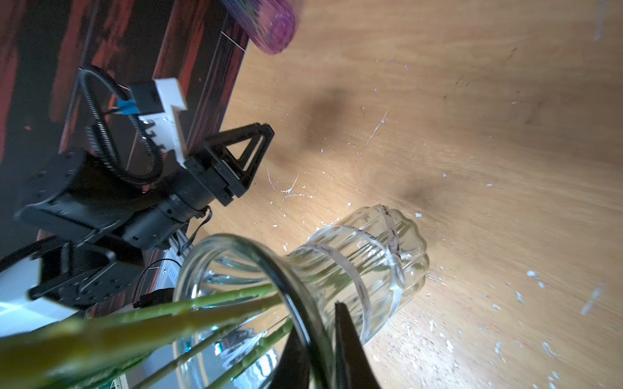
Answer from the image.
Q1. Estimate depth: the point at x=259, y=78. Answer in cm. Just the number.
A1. 52.9

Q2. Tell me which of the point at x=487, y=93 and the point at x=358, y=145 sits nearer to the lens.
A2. point at x=487, y=93

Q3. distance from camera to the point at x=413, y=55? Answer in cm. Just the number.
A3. 31.9

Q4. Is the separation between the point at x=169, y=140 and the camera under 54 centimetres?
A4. yep

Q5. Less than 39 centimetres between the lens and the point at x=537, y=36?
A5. yep

